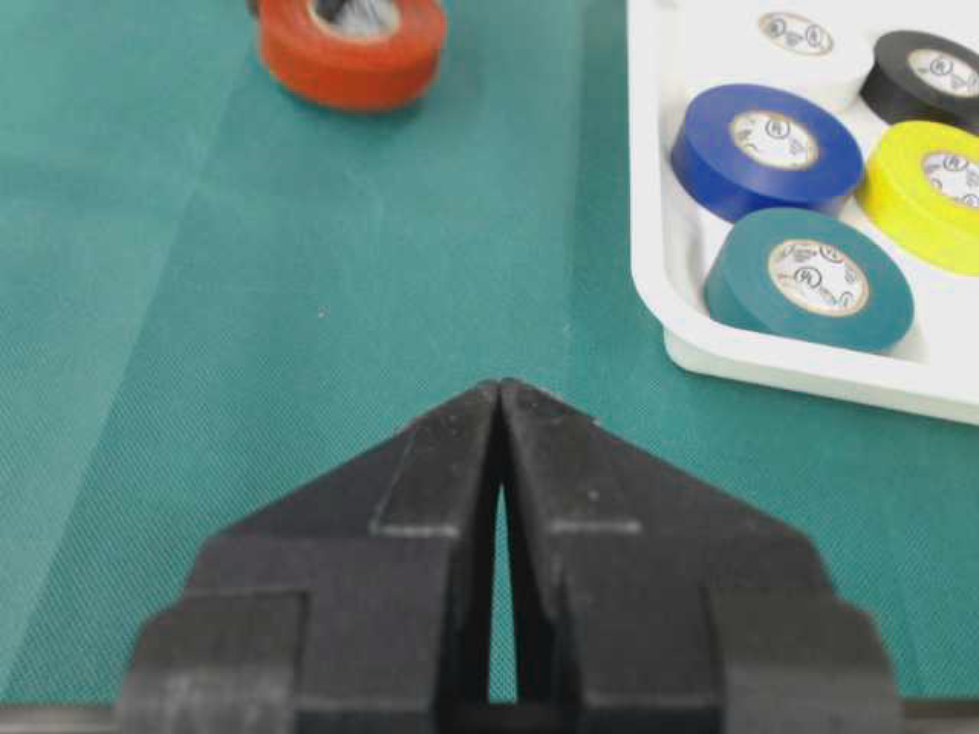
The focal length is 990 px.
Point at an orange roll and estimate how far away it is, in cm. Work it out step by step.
Position in the image: (354, 48)
Opposite edges: (262, 55), (439, 55)
Size in the image = 439 - 262 = 177 px
Physical size: about 6.9 cm
Distance from the camera = focal length * physical size / size in the image = 990 * 6.9 / 177 = 38.6 cm
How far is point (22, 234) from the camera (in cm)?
32.8
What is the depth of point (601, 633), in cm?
7.2
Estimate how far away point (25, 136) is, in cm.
35.9
